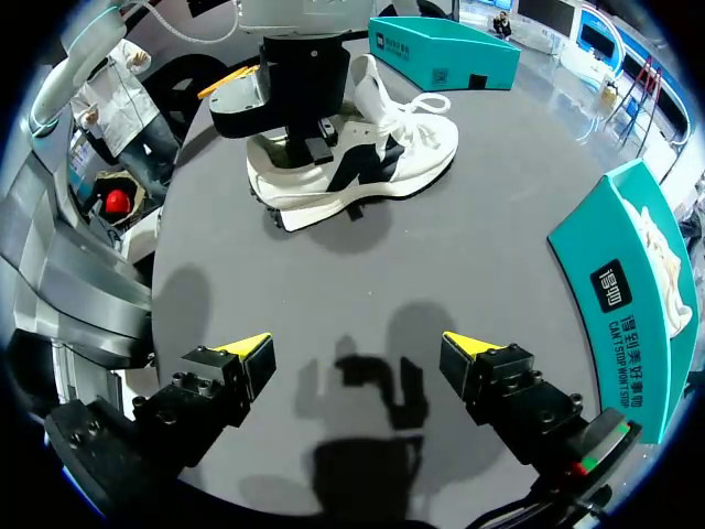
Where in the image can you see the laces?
(412, 109)

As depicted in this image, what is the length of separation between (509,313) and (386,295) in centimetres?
14.8

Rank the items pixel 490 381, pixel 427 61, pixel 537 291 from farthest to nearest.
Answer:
1. pixel 427 61
2. pixel 537 291
3. pixel 490 381

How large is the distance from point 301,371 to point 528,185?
16.30 inches

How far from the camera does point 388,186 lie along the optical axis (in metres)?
0.282

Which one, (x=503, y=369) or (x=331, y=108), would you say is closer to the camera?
(x=503, y=369)

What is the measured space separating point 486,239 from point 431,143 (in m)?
0.141

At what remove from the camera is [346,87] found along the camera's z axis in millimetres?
451

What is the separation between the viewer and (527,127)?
1.160 feet

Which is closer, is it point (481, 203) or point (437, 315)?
point (437, 315)

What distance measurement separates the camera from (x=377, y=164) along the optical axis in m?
0.251

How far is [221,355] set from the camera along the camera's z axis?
72 mm

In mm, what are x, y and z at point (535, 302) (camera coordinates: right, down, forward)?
(218, 60, 220)

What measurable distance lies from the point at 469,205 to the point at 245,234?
1.025 feet

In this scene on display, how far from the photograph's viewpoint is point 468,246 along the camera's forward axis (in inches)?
10.29

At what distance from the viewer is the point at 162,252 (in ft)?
1.023

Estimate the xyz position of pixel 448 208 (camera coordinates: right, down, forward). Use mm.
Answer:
(120, -59, 286)

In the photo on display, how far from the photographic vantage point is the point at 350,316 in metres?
0.243
